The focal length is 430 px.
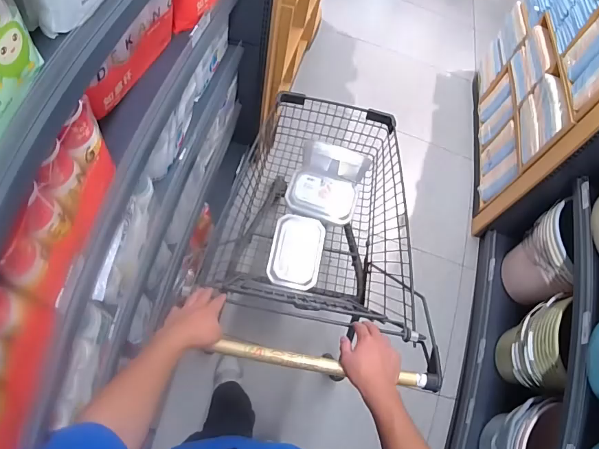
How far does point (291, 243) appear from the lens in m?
1.271

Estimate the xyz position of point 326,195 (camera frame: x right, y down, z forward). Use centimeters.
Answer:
(8.6, -9.3, 135.1)

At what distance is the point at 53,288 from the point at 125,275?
326 millimetres

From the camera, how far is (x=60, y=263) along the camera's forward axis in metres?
0.583

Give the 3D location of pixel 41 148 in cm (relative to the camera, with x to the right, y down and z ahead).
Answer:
(-30.5, -9.9, 43.4)

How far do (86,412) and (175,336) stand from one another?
0.621 ft

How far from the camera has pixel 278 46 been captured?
1.396 metres

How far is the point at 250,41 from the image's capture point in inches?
51.34

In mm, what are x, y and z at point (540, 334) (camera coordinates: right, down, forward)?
(855, 363, 1284)

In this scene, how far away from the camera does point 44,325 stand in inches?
21.85

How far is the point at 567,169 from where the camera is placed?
4.511 feet

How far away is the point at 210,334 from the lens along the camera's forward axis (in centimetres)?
65.3

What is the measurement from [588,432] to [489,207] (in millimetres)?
1150

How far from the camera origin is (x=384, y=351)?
69.5cm

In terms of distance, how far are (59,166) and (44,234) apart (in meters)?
0.100

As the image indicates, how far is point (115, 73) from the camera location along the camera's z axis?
28.11 inches
